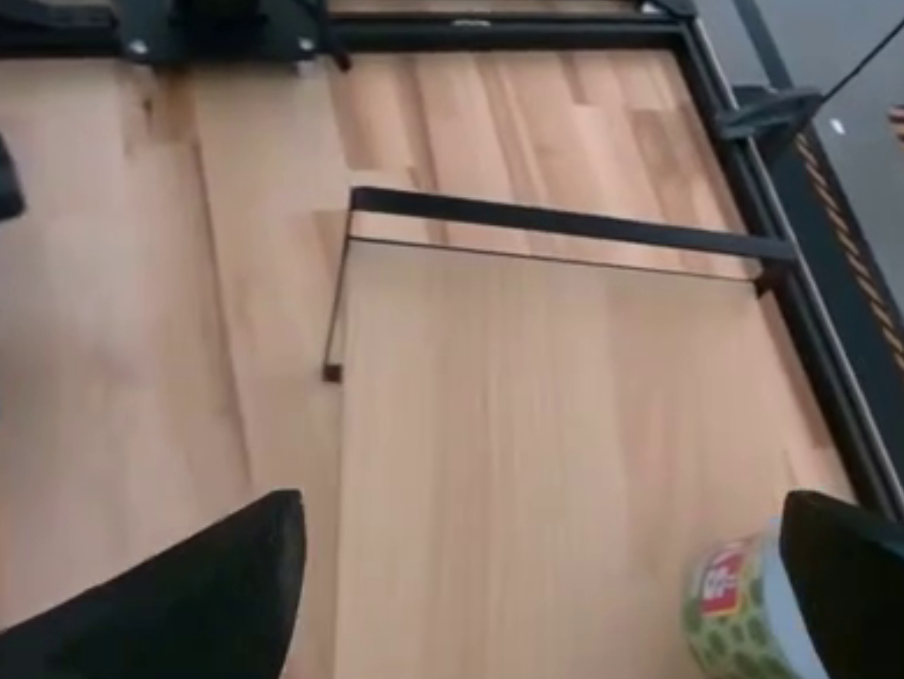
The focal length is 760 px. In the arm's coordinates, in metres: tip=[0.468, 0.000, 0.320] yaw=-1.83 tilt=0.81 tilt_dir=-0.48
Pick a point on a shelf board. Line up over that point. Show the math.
Shelf board: at (537, 501)
Spot straight below the gripper: (404, 641)
Error right in the picture ≈ 0.051 m
Error up in the picture ≈ 0.055 m
Picture right, in the arm's axes = (cos(yaw), sin(yaw)) = (cos(-1.83), sin(-1.83)) = (-0.256, -0.967)
Picture up, in the arm's axes = (-sin(yaw), cos(yaw)) = (0.967, -0.256)
Move = error right × picture right + error up × picture up = 0.051 × (-0.256, -0.967) + 0.055 × (0.967, -0.256) = (0.040, -0.063) m
Goal = tip + move = (0.468, 0.000) + (0.040, -0.063) = (0.508, -0.063) m
Length of the move = √(0.040² + (-0.063)²) = 0.075 m
Lined up to begin with (within 0.02 m)? 0.075 ≥ 0.02, so no
